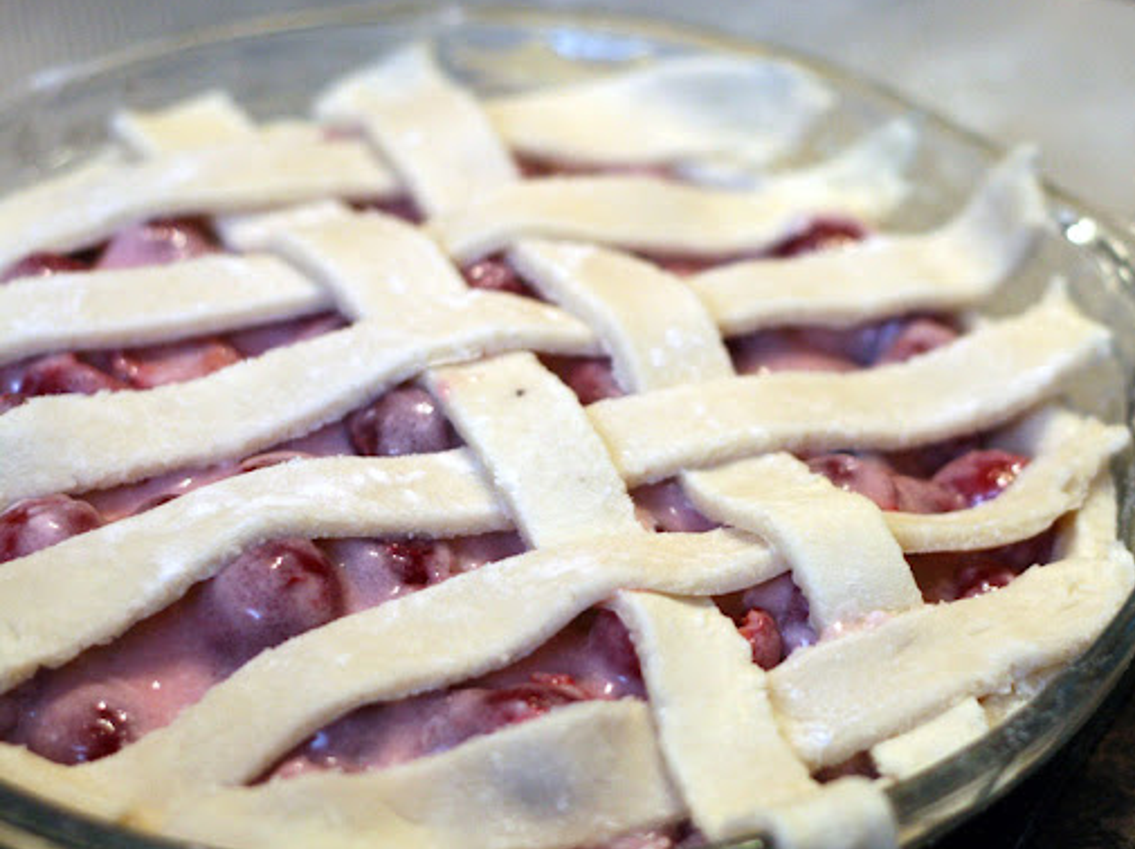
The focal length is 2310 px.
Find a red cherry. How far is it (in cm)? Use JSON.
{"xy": [171, 362], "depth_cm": 41.5}
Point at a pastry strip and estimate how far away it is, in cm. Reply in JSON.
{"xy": [405, 652], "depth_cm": 35.3}
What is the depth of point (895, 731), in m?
0.358
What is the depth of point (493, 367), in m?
0.400
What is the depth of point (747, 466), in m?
0.395
